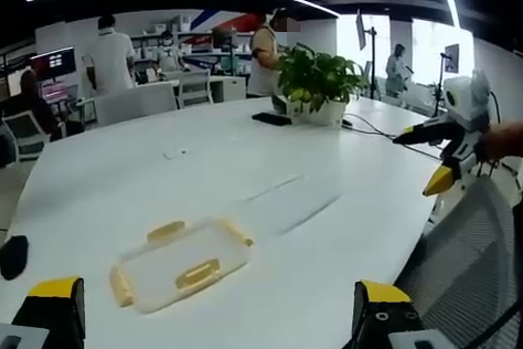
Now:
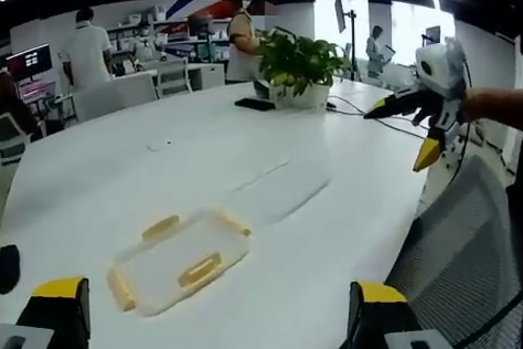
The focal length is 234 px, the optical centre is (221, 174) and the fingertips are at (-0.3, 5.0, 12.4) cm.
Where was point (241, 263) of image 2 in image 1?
[240, 271]
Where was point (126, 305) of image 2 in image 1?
[123, 301]
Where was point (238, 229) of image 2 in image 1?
[241, 238]
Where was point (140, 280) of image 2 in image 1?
[140, 279]
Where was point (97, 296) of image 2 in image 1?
[97, 292]
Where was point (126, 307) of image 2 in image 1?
[123, 303]
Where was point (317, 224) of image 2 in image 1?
[321, 239]
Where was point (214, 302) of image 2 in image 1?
[209, 305]
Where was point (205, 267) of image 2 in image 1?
[203, 272]
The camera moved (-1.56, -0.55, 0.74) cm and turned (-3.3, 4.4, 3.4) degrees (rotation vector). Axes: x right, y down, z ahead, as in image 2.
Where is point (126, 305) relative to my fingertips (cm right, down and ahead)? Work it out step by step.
Match in image 1: (123, 301)
Lens distortion: too large to triangulate
Depth by eye ≈ 22.6 cm
Right of the camera ≈ -11.1 cm
Down from the camera ≈ 15.3 cm
From the fingertips = (right, down, depth) − fingertips = (-11.1, 15.3, 22.6) − (-0.3, 5.0, 12.4) = (-10.8, 10.3, 10.2) cm
Would the fingertips close on that exact spot? no
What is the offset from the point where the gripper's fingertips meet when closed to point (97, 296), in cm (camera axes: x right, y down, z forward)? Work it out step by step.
Match in image 1: (97, 292)
Lens distortion: too large to triangulate
Depth by eye ≈ 23.9 cm
Right of the camera ≈ -15.8 cm
Down from the camera ≈ 15.6 cm
From the fingertips = (right, down, depth) − fingertips = (-15.8, 15.6, 23.9) − (-0.3, 5.0, 12.4) = (-15.5, 10.6, 11.5) cm
Would the fingertips close on that exact spot? no
